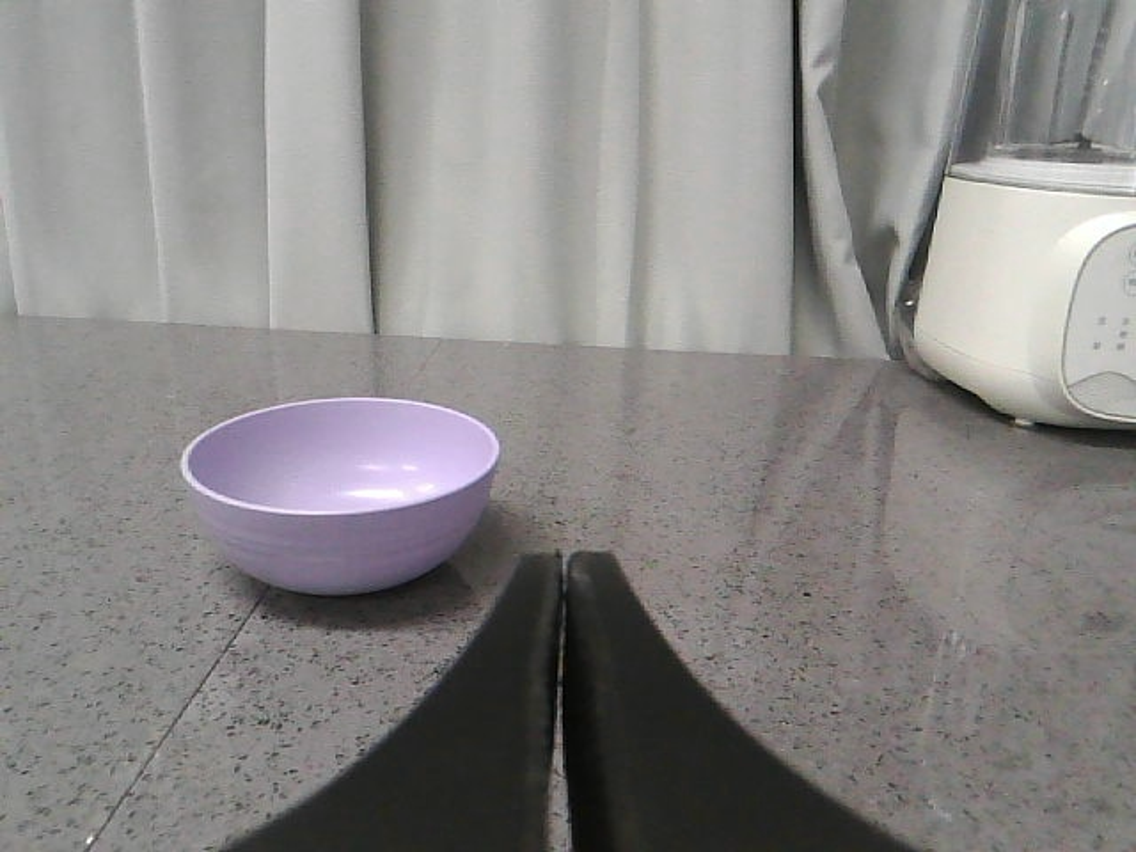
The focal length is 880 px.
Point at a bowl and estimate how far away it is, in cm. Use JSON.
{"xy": [339, 492], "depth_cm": 43.8}
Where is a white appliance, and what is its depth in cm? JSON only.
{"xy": [1039, 293], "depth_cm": 58.7}
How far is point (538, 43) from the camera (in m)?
0.729
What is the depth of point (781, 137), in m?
0.748
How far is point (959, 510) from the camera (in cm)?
49.7
